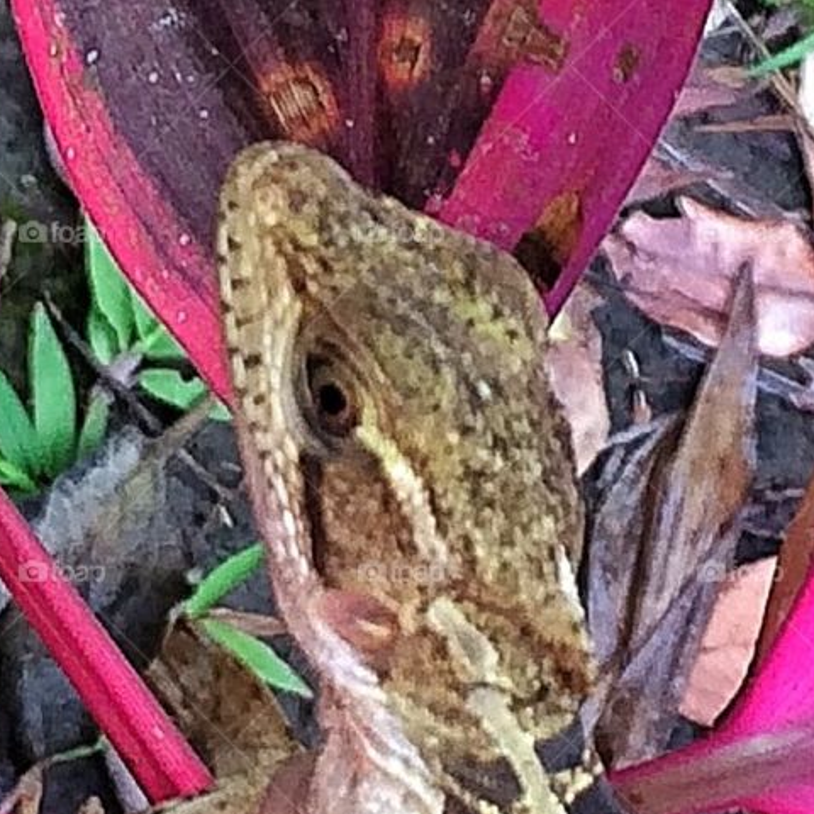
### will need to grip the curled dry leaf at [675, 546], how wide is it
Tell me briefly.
I'd put it at 1.6 cm.

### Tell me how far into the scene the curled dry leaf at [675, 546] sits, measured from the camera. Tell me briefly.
I'd estimate 32.0 cm.

